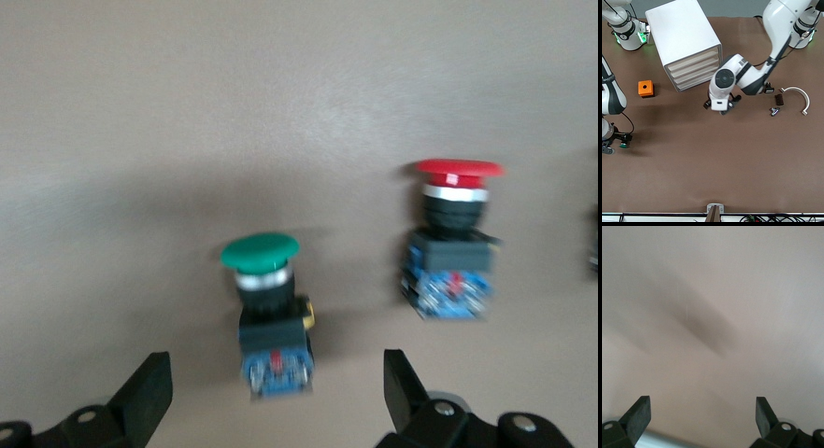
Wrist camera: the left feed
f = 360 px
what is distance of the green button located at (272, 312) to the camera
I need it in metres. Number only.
0.181

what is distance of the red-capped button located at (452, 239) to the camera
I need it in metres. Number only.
0.177

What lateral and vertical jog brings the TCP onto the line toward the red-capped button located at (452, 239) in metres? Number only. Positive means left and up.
(-0.085, 0.051)

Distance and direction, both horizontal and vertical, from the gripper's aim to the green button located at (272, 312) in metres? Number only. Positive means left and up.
(0.003, 0.014)

